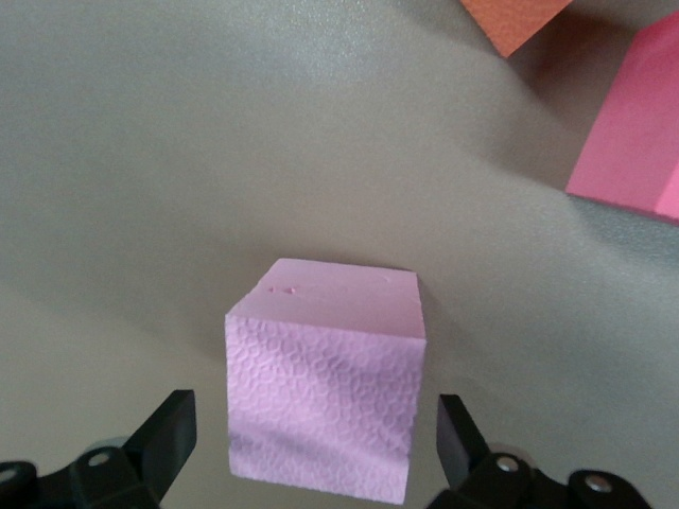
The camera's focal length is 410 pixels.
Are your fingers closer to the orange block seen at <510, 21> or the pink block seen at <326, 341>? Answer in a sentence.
Closest is the pink block.
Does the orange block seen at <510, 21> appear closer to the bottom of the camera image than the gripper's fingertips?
No.
